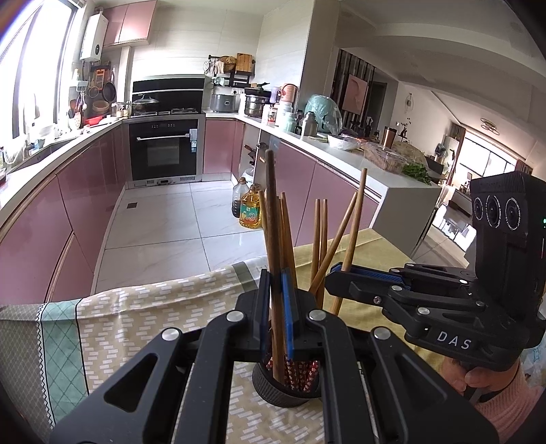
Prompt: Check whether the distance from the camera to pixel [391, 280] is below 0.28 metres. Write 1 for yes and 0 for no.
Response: 1

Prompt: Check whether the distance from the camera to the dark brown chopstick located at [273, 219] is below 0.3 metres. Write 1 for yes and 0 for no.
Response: 1

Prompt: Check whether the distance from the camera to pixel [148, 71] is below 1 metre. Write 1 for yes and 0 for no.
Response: 0

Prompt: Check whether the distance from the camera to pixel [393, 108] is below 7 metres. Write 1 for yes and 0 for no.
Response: 1

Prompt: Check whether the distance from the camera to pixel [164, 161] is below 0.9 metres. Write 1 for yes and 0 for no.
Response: 0

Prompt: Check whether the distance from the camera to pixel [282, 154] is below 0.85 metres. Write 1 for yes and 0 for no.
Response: 0

